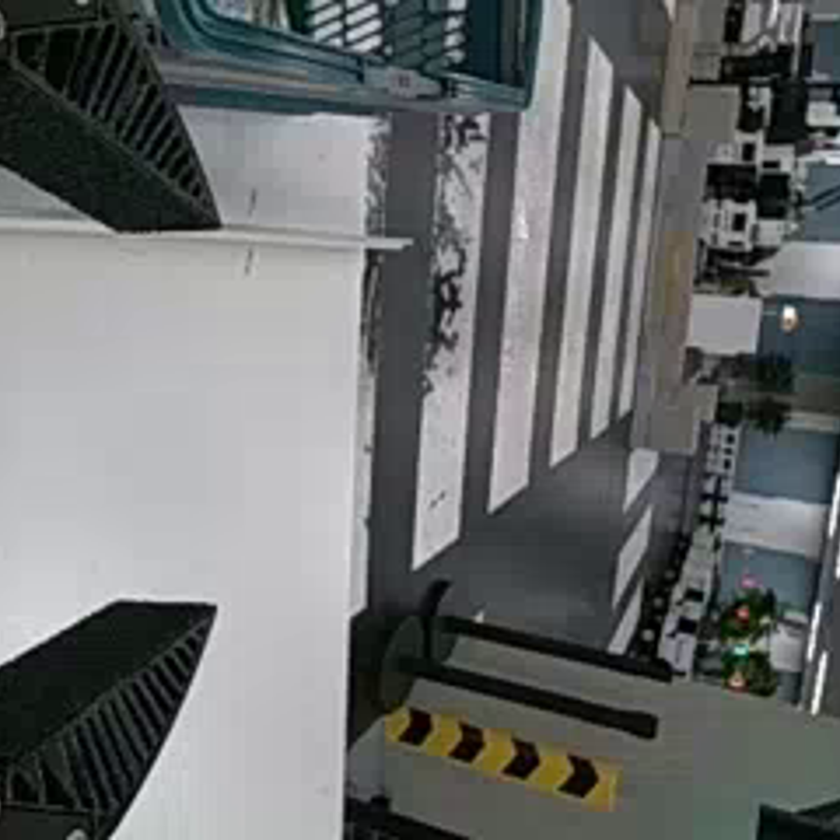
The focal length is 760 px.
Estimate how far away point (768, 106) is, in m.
8.236
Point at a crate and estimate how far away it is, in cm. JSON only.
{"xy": [404, 47], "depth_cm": 45.0}
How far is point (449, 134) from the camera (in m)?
2.435
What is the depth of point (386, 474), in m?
2.353
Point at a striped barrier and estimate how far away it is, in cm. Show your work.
Pixel: (572, 778)
Edge pixels: (386, 720), (613, 790)
Span in the image = √((613 − 386)² + (790 − 720)²) = 238 px
Physical span ≈ 78.5 cm
Depth = focal length × physical span / span in the image = 760 × 78.5 / 238 = 250.7 cm
